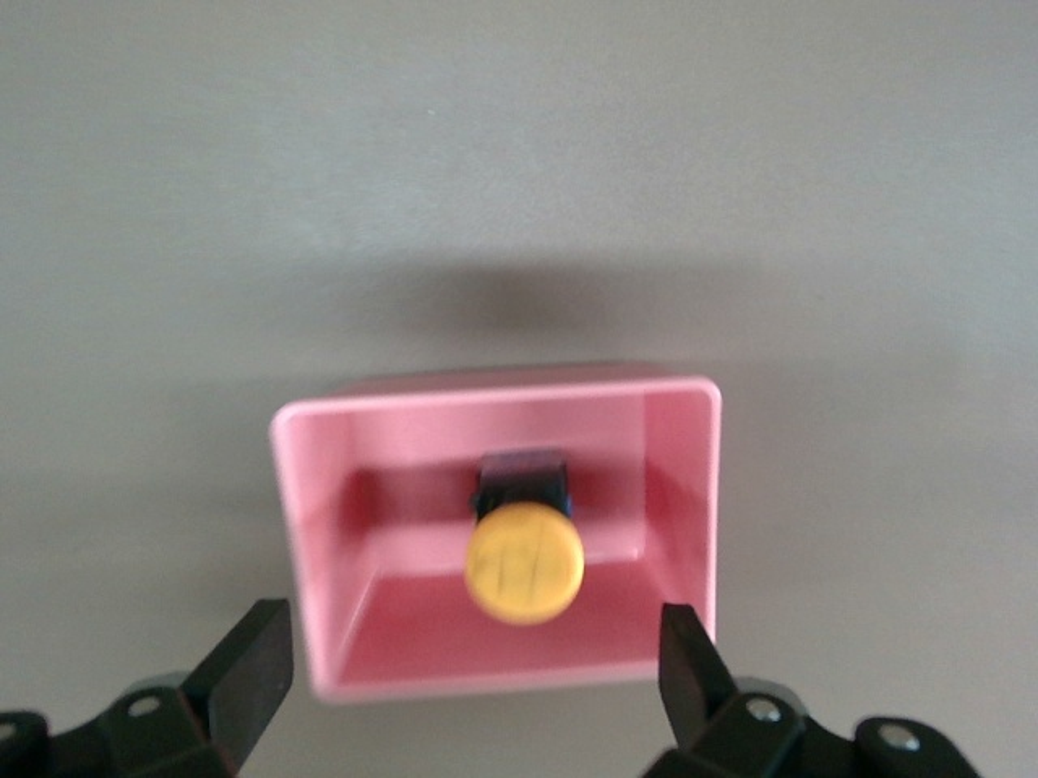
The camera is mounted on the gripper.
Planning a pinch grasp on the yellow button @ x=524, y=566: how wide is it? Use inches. 1.5 in.
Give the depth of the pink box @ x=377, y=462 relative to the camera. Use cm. 27.5 cm.
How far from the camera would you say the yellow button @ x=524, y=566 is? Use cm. 20.3 cm.
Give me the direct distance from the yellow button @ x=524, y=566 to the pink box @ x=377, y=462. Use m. 0.100 m.
